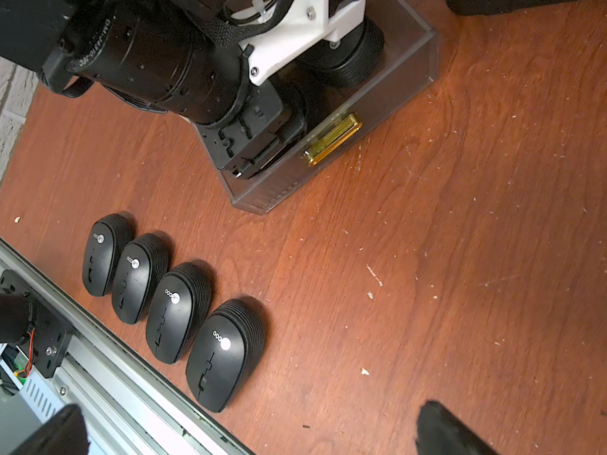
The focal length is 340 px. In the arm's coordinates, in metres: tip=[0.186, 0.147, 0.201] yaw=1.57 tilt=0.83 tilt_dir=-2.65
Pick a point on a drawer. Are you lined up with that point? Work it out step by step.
Drawer: pixel (288, 190)
Spot straight below the gripper: (374, 359)
Offset right in the picture ≈ -0.065 m
Offset up in the picture ≈ 0.136 m
Picture right, in the arm's axes = (cos(yaw), sin(yaw)) = (cos(1.57), sin(1.57)) = (0.001, 1.000)
Picture up, in the arm's axes = (-sin(yaw), cos(yaw)) = (-1.000, 0.001)
Move = offset right * picture right + offset up * picture up = -0.065 * (0.001, 1.000) + 0.136 * (-1.000, 0.001) = (-0.136, -0.065) m
New position = tip + move = (0.186, 0.147) + (-0.136, -0.065) = (0.050, 0.082) m
Distance to move = sqrt((-0.136)^2 + (-0.065)^2) = 0.151 m
Lined up (within 0.02 m)? 0.151 >= 0.02, so no
